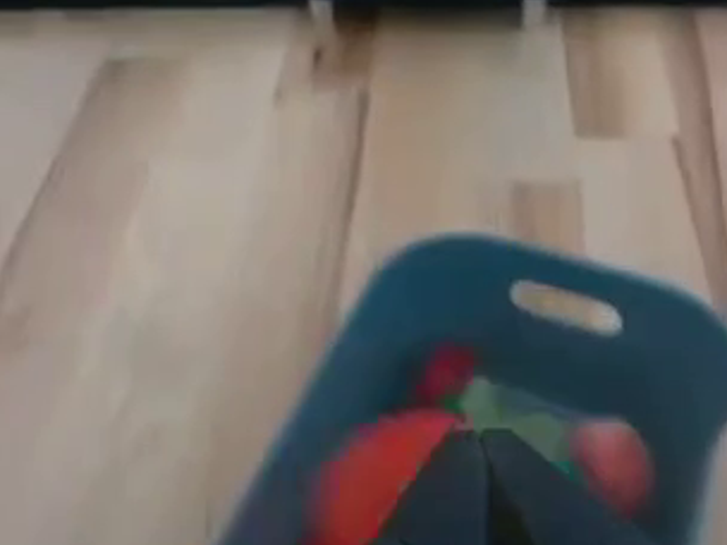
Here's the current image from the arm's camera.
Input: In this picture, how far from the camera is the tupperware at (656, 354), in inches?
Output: 8.6 inches
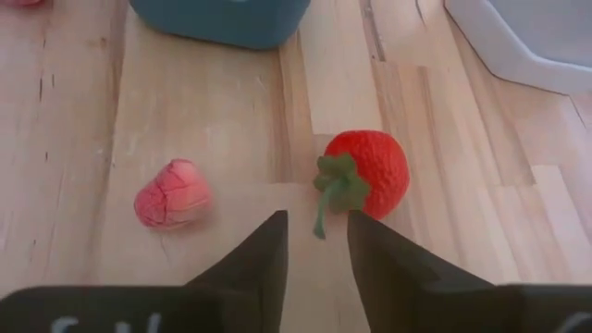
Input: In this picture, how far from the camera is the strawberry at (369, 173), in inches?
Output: 4.7 inches
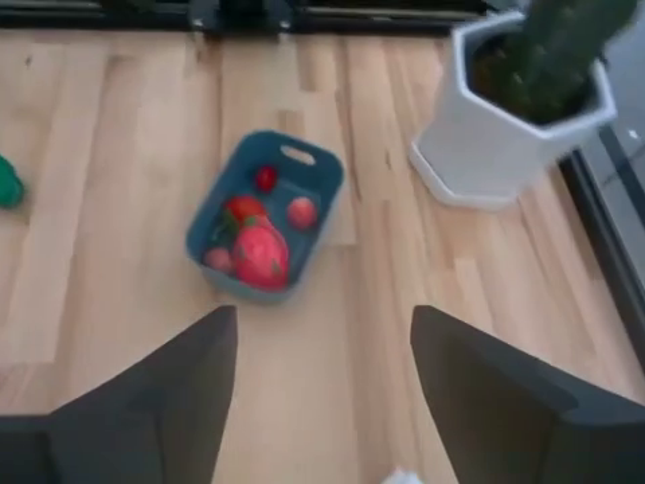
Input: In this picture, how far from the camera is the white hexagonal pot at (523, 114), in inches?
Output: 15.0 inches
